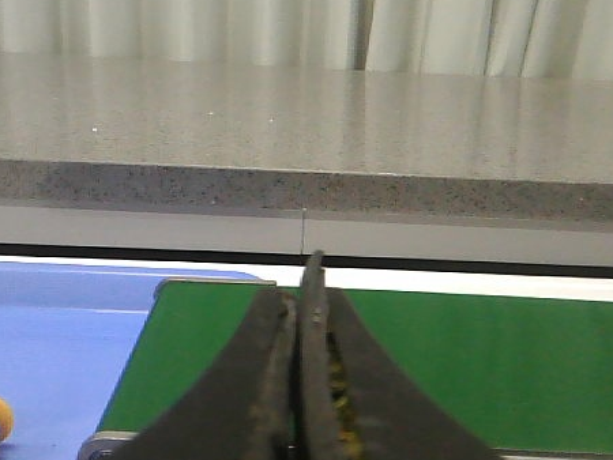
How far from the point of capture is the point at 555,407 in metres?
0.35

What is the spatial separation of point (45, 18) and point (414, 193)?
2.743 ft

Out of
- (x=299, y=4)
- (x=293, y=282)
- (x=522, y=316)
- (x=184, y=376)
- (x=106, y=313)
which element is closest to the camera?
(x=184, y=376)

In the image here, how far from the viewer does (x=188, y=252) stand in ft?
2.11

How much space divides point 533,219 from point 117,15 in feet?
2.72

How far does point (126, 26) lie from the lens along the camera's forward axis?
3.762 ft

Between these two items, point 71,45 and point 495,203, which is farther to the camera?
point 71,45

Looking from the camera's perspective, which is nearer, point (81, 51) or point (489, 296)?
point (489, 296)

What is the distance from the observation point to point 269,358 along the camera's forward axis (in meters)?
0.09

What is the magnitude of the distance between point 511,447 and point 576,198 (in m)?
0.36

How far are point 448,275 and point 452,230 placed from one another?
4.3 cm

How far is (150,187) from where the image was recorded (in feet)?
2.00

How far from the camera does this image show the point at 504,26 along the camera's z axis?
1158 mm

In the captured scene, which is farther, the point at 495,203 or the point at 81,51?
the point at 81,51

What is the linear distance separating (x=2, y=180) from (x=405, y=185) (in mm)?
366

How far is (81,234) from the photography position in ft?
2.08

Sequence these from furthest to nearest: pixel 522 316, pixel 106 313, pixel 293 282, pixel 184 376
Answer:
pixel 293 282 > pixel 106 313 > pixel 522 316 > pixel 184 376

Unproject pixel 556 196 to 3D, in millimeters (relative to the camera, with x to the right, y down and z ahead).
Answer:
(228, -31, 613)

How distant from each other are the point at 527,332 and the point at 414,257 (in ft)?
0.79

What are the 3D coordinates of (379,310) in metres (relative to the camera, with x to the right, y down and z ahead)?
(0.046, 0.051, 0.426)

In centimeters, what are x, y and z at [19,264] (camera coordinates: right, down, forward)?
(-23.1, 2.8, 54.4)

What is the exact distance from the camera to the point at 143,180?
23.83 inches

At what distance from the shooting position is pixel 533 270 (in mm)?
652
